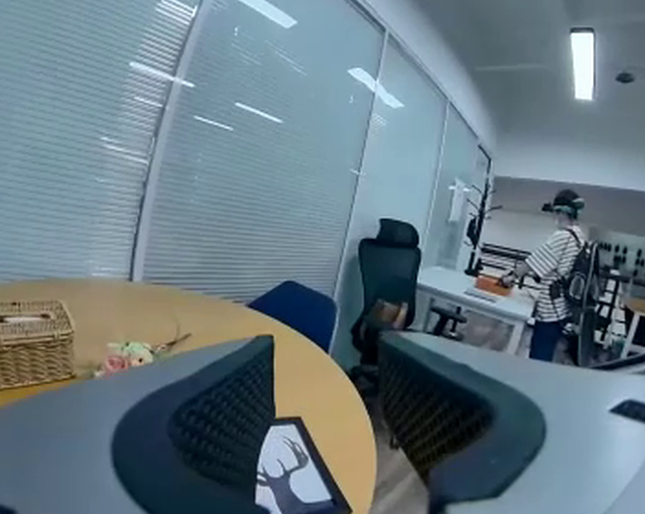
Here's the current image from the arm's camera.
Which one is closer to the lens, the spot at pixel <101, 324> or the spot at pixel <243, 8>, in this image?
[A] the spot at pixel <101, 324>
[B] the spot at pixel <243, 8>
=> A
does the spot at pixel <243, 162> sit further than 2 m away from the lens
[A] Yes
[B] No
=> B
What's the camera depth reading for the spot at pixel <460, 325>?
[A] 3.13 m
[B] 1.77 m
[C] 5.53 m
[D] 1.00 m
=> A
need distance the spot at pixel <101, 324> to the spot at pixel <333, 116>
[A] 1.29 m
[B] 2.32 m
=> A
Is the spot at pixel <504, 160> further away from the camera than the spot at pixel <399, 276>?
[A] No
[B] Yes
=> B
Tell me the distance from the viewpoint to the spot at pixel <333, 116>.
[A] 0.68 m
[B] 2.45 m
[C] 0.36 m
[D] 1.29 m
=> D
